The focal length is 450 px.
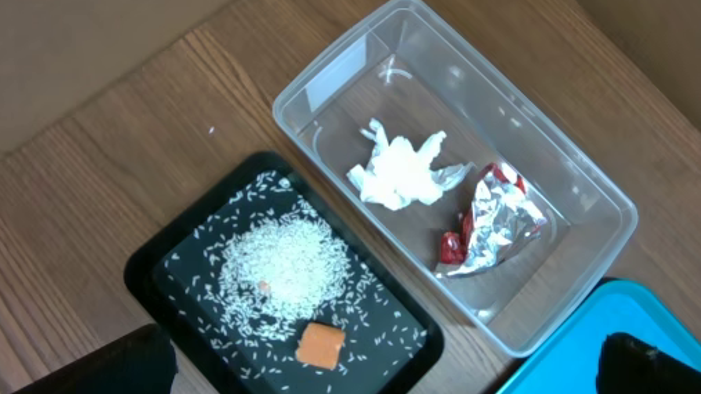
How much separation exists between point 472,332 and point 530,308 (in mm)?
70

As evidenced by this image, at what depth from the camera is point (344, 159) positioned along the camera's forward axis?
49.8cm

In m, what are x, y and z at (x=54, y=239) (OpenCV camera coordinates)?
(-0.296, 0.043, 0.474)

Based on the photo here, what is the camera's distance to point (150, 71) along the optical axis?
1.671 feet

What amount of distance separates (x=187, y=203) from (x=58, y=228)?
0.416ft

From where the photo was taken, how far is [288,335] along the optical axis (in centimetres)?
46.0

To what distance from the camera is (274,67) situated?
1.690 feet

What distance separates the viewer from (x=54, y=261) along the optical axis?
0.47 metres

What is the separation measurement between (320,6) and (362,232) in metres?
0.27

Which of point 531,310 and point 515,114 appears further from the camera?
point 531,310

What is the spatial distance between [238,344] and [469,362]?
0.24m

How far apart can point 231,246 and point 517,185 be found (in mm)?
302

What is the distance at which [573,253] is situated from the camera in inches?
17.95

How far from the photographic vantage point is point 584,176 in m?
0.41

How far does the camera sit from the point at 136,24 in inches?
17.96

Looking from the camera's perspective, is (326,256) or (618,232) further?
(326,256)

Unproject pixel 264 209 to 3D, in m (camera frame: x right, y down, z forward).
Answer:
(-0.089, 0.013, 0.482)

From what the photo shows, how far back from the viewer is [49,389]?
0.07m

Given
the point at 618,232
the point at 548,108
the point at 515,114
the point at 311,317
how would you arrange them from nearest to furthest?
the point at 618,232 < the point at 515,114 < the point at 311,317 < the point at 548,108

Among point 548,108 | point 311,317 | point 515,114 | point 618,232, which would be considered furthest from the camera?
point 548,108

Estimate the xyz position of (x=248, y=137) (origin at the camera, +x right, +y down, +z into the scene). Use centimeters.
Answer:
(-11.0, -6.5, 49.9)

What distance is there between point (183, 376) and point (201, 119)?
0.26 meters

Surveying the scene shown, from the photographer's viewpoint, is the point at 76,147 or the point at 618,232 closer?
the point at 618,232
